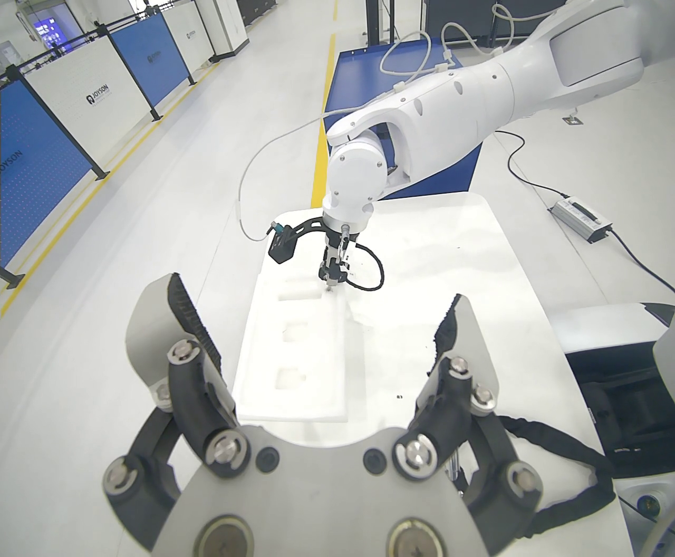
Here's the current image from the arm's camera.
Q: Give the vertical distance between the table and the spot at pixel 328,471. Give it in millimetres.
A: roughly 400 millimetres
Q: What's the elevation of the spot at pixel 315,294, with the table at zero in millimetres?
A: roughly 28 millimetres
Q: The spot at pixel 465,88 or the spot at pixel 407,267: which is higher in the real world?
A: the spot at pixel 465,88
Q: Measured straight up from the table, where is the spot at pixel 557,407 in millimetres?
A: roughly 0 millimetres
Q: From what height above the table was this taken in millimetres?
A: roughly 470 millimetres
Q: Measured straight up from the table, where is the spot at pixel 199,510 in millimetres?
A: roughly 407 millimetres
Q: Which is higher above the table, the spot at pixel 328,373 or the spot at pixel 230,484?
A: the spot at pixel 230,484
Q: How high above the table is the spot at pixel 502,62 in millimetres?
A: roughly 380 millimetres
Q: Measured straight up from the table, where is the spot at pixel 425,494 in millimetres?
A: roughly 398 millimetres
